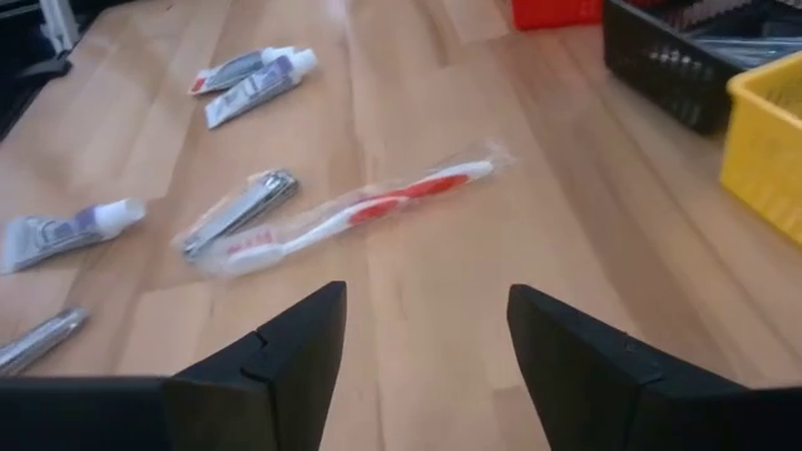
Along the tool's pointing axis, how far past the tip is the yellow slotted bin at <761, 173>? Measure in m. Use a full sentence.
The yellow slotted bin at <761, 173> lies ahead of the gripper tips, along the gripper axis, by 0.077 m.
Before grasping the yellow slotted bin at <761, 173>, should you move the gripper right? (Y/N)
Y.
